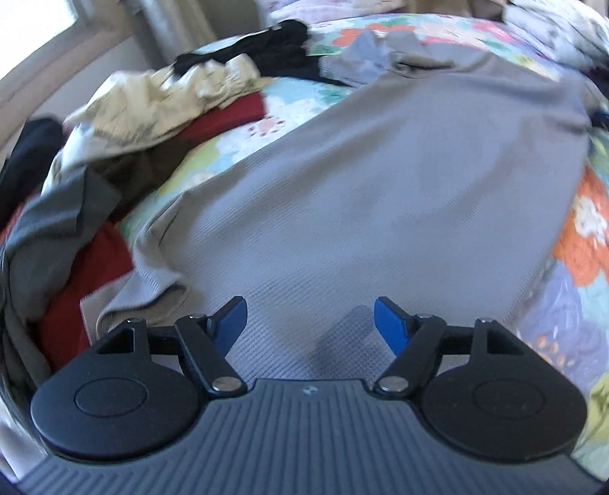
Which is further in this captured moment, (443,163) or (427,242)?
(443,163)

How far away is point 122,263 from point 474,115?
399 mm

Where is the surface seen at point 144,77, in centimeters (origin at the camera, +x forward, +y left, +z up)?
(28.1, 21.2, 20.7)

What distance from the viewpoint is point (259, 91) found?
15.03 inches

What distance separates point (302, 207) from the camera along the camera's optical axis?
0.748ft

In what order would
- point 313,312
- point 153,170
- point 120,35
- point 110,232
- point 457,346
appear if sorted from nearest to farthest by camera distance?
1. point 457,346
2. point 313,312
3. point 110,232
4. point 153,170
5. point 120,35

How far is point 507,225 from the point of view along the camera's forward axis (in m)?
0.184

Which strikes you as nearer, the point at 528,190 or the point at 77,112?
the point at 528,190

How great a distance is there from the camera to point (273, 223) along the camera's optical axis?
224 millimetres

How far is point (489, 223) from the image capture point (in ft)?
0.616

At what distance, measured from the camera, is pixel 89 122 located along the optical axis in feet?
0.833

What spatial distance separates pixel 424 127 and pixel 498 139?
0.083m

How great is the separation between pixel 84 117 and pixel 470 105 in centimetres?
46.6

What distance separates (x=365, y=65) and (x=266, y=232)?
29.3 centimetres

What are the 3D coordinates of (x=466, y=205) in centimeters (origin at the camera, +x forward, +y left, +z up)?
(20.0, -12.5, 2.5)

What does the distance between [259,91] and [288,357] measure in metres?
0.368

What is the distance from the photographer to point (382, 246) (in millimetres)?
196

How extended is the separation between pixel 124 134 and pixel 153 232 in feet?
0.540

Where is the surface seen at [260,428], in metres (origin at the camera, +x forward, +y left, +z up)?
(0.047, 0.009, -0.038)

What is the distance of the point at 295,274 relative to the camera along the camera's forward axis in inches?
7.70

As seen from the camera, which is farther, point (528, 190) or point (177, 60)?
point (177, 60)

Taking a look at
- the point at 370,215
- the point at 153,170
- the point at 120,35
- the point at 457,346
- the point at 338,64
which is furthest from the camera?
the point at 120,35

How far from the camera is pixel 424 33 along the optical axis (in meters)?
0.435
